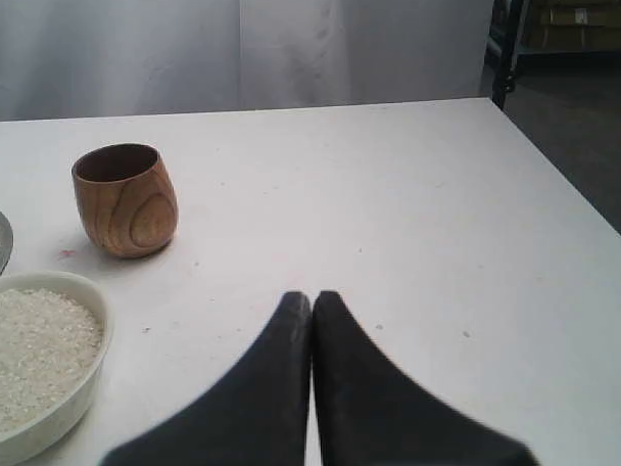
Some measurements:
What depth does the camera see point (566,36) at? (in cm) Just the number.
304.0
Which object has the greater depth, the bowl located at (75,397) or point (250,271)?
point (250,271)
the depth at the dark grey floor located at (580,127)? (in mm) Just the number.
2587
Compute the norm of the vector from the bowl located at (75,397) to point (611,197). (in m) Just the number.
2.250
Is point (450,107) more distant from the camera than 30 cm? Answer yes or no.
yes
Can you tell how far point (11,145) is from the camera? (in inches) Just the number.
23.5
